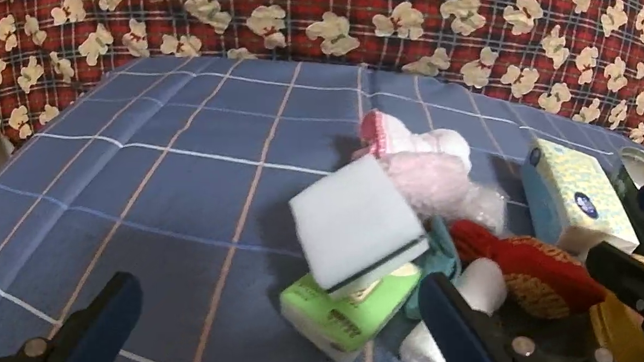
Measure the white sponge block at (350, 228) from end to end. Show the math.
True size ≈ 5.4 cm
Opposite edges: (305, 255), (403, 198)
Size in pixels = √((403 − 305)² + (255 − 198)²) = 113 px
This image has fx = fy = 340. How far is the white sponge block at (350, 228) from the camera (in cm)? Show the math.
Distance = focal length × true size / size in pixels = 340 × 5.4 / 113 = 16.2 cm
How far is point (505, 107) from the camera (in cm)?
43.5
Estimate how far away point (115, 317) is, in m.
0.084
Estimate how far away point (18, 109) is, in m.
0.573
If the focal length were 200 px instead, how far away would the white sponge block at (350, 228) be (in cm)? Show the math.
Distance = focal length × true size / size in pixels = 200 × 5.4 / 113 = 9.6 cm
